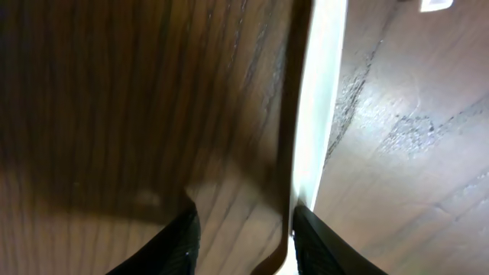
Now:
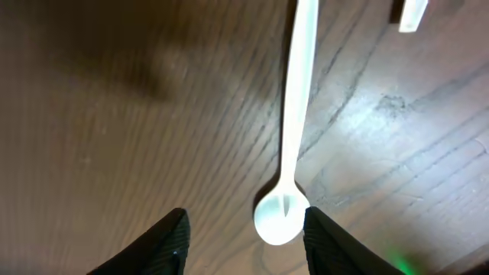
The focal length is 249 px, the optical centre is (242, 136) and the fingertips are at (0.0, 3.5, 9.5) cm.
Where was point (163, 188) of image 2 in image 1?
out of view
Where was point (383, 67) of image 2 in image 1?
[397, 72]
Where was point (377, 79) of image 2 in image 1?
[389, 89]
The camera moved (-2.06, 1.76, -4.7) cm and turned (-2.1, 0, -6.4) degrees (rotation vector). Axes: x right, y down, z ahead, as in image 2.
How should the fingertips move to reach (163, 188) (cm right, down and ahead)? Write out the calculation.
Same point in image 1: out of view, so can't triangulate
Depth by eye: about 15.7 cm
Right of the camera = (x - centre x) * depth / focal length = (163 - 242) * 15.7 / 249 = -5.0 cm
Down from the camera = (y - centre y) * depth / focal length = (188 - 136) * 15.7 / 249 = 3.3 cm
Offset = (right, down, depth) - fingertips = (-5.0, 3.3, 15.7) - (0.0, 3.5, 9.5) = (-5.0, -0.2, 6.2) cm
Would the fingertips close on that exact spot? no
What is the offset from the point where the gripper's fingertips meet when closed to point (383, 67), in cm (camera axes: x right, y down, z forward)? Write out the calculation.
Same point in image 1: (397, 72)
Lens distortion: small
With the camera's turn undone = (397, 72) rotated by (2.1, 0, 6.4) degrees = (405, 80)
Disparity in x = 405 - 383 = 22 px
Pixels from centre = 405 - 242 = 163 px
Depth = (focal length * move right - pixels from centre * move ahead) / disparity = (249 * (-2.06) - 163 * (-4.7)) / 22 = (-512.94 - (-766.1)) / 22 = 253.16 / 22 = 11.5 cm
Right of the camera = (x - centre x) * depth / focal length = (383 - 242) * 11.5 / 249 = 6.5 cm
Down from the camera = (y - centre y) * depth / focal length = (67 - 136) * 11.5 / 249 = -3.2 cm
Offset = (right, down, depth) - fingertips = (6.5, -3.2, 11.5) - (0.0, 3.5, 9.5) = (6.5, -6.7, 2.0) cm
Would the fingertips close on that exact spot? no
